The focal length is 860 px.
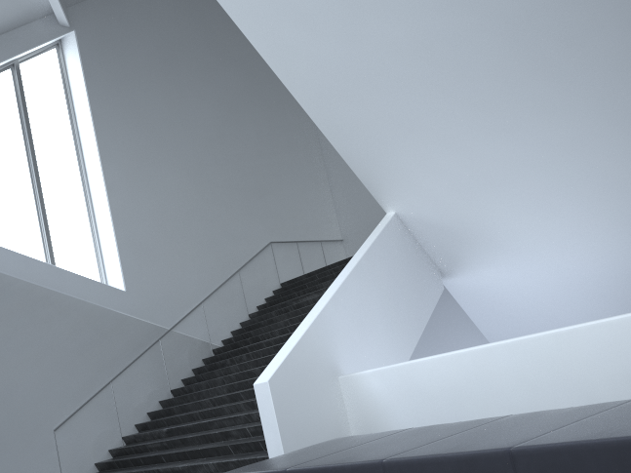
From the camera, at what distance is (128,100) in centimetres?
1962

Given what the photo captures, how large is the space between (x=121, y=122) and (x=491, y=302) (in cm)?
896

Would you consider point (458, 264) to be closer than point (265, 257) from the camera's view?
Yes

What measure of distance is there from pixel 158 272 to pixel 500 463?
14526 mm

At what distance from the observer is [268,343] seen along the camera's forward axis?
1728cm

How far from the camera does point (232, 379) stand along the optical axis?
16.4 metres

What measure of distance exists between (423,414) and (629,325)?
3.24 meters

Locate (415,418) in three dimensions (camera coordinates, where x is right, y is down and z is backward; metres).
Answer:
(1.28, 2.32, -11.06)

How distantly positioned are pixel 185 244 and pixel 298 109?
278 inches

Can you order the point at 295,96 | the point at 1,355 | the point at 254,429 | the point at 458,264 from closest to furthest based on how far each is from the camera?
1. the point at 254,429
2. the point at 295,96
3. the point at 1,355
4. the point at 458,264

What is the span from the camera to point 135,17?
67.5 feet

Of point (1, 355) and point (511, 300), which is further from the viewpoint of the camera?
point (511, 300)

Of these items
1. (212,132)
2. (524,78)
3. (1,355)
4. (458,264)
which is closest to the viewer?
(524,78)

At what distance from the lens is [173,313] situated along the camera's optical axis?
1894 centimetres

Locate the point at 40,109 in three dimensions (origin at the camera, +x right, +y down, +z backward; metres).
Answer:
(-5.82, -2.69, -18.32)

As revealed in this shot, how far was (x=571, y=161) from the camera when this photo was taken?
12079 millimetres

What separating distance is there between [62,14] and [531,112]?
10900 mm

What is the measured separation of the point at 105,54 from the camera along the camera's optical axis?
19.5 m

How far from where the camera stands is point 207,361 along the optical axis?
19.2 meters

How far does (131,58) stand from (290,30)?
8.72 metres

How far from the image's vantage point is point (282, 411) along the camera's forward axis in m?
10.7

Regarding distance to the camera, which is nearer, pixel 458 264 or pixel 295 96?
pixel 295 96

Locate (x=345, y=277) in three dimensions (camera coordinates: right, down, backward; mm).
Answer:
(466, 629, -13329)
